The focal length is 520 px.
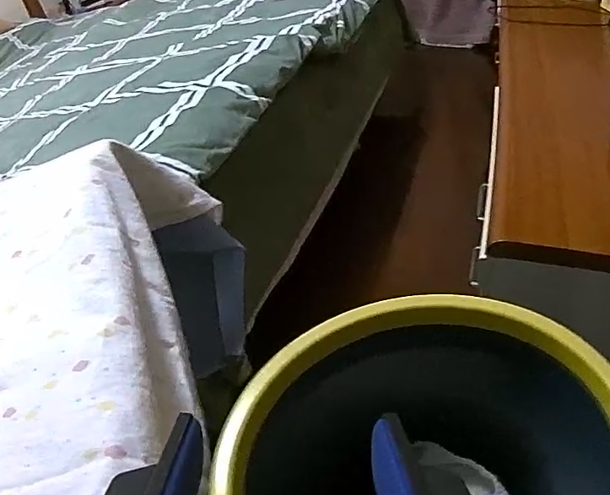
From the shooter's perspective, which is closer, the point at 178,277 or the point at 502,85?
the point at 178,277

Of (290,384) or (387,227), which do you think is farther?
(387,227)

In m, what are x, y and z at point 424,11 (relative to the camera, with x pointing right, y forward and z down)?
(0.644, 2.538, -1.278)

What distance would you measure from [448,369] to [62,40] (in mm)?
2198

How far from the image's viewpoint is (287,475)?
11.75 inches

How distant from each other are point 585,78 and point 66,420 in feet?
3.271

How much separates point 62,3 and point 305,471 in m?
3.447

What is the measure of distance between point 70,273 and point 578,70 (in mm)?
971

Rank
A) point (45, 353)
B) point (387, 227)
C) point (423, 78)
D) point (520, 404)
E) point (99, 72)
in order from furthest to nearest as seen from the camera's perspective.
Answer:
point (423, 78) → point (387, 227) → point (99, 72) → point (520, 404) → point (45, 353)

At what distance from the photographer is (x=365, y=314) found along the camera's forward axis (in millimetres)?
319

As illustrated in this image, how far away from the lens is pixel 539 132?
0.714 metres

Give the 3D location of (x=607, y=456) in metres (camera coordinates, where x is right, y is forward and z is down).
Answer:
(0.173, 0.239, 0.113)

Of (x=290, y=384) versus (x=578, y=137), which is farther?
(x=578, y=137)

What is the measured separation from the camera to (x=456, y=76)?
2.427m

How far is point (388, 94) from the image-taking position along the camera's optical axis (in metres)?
2.347

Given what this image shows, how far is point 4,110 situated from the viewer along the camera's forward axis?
134.7 cm

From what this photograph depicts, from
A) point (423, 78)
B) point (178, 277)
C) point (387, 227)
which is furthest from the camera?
point (423, 78)

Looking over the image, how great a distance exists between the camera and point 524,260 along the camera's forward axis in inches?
21.18

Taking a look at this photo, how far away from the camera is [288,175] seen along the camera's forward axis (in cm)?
109.8

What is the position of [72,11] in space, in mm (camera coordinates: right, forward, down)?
(-1472, 2873, -1568)

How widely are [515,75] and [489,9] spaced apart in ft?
6.127

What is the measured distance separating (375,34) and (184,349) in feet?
4.983

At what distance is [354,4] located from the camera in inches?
59.08
